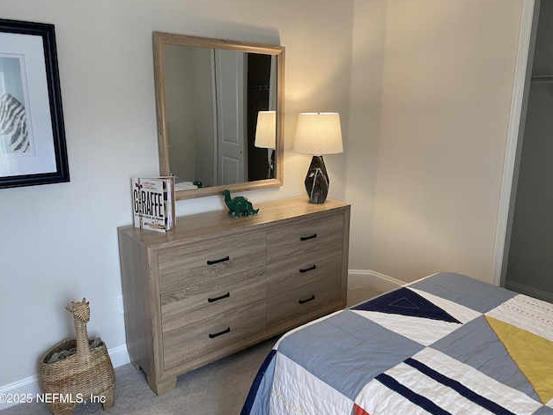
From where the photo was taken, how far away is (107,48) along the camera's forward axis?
2192mm

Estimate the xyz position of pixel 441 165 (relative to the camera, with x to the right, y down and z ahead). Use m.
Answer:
(1.14, -0.29, 3.01)

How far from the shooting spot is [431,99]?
300cm

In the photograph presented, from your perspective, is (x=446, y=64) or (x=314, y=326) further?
(x=446, y=64)

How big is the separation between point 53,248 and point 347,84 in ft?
7.63

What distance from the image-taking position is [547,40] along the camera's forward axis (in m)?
3.17

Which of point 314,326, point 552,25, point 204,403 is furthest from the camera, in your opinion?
point 552,25

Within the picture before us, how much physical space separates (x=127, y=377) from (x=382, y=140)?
7.71 feet

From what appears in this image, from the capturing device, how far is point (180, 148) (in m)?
2.52

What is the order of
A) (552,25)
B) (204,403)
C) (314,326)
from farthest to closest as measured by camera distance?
(552,25)
(204,403)
(314,326)

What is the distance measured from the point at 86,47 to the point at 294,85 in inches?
54.3

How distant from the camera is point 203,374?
2432 mm

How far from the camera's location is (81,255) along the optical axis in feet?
7.49

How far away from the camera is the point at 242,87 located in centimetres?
275

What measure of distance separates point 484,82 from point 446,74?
0.26m

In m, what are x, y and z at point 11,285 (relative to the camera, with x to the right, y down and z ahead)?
(-1.27, 0.37, 2.10)

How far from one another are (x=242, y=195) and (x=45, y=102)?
49.0 inches

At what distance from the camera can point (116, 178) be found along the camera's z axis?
2.34 m

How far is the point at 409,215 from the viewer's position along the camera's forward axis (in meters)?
3.28

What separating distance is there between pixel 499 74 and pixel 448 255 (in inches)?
48.3

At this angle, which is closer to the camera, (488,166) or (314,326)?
(314,326)

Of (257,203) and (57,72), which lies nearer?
(57,72)

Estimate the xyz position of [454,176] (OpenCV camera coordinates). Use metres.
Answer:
(1.21, -0.21, 2.96)
